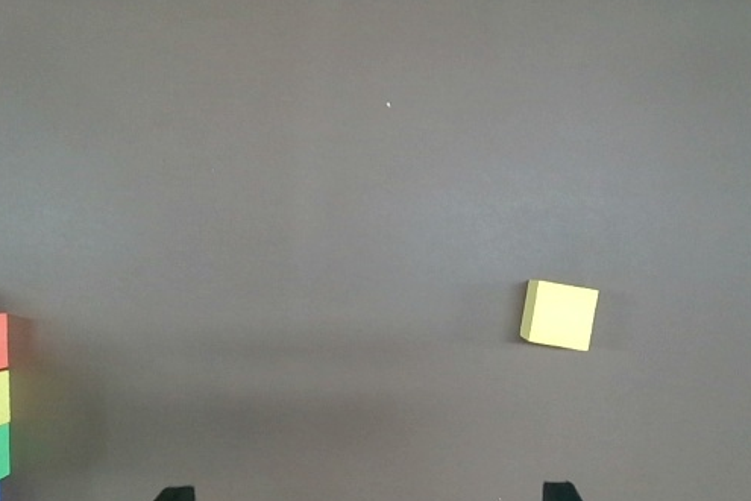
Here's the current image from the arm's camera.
Prompt: Does the yellow block at (559, 311) come in narrower than 0.1 m?
1. No 2. Yes
Response: 2. Yes

Prompt: Which way, right or left, should the yellow block at (559, 311) be shifted to be centred horizontally in the image?
1. left 2. right
Response: 1. left

